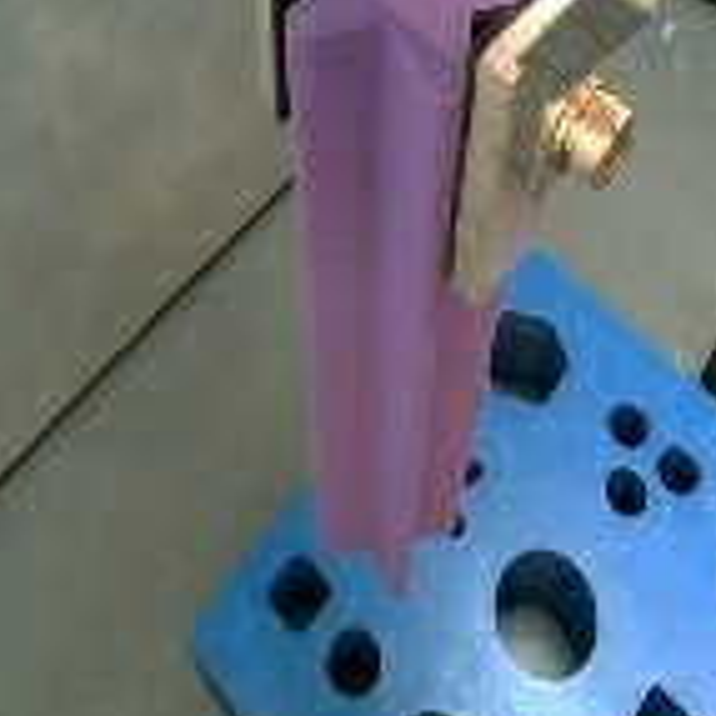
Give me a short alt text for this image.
Purple ridged bar over blue hole plate
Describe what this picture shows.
A long purple bar with a ridged, star-like profile is held by a metal gripper above a blue plate with variously shaped holes, on a grey surface.
Could you estimate how much farther pixel (57, 157) is from the camera than the upright purple star bar @ (383, 252)?
Just about 0.269 m.
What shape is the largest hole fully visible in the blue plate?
The largest fully visible hole is round.
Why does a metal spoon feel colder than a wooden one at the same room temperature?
Metal conducts heat away from your hand faster than wood does.
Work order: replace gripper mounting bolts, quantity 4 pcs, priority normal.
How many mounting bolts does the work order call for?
The work order calls for 4 pcs.
